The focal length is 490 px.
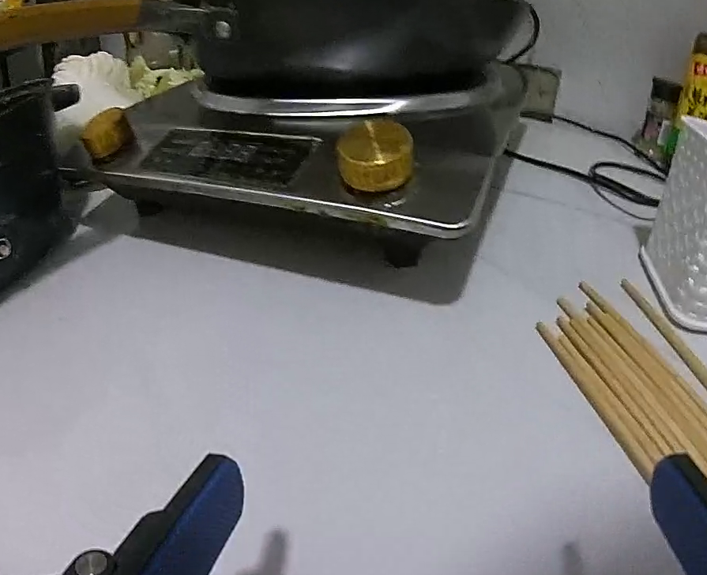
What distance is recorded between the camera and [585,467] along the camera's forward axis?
0.609 feet

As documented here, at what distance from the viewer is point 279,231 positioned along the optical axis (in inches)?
13.89

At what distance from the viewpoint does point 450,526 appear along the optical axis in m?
0.170

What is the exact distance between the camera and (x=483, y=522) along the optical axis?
17.0cm

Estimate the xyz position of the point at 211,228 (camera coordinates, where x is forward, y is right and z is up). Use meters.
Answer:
(0.363, -0.111, 0.046)

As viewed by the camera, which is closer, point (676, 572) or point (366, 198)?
point (676, 572)

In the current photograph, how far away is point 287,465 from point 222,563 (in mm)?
53

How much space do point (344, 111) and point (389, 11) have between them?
0.075 metres

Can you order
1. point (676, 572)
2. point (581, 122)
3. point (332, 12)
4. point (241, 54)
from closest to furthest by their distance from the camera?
point (676, 572) → point (332, 12) → point (241, 54) → point (581, 122)

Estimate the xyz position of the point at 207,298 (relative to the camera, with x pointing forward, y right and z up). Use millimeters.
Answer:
(294, -92, -6)

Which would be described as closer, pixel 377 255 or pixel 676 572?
pixel 676 572

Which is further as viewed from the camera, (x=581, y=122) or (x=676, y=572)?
(x=581, y=122)

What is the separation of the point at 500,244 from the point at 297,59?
0.631 feet

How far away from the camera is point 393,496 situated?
183 mm

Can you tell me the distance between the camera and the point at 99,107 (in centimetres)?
43.6

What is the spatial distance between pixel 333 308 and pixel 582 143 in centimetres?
43.7

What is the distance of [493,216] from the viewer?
1.217 feet

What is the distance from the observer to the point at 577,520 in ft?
0.541

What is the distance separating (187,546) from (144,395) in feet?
0.538

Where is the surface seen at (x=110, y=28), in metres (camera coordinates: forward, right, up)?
(0.238, -0.155, 0.155)

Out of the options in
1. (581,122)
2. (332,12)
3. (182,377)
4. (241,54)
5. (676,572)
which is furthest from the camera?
(581,122)

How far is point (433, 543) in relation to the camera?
0.165 m

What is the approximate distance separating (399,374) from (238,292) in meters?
0.119
